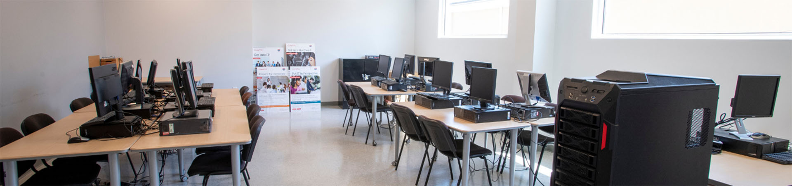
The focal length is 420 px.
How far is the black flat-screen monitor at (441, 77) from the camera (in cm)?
460.2
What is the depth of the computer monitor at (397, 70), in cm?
622.1
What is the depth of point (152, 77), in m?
5.01
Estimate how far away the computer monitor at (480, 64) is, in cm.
486.7
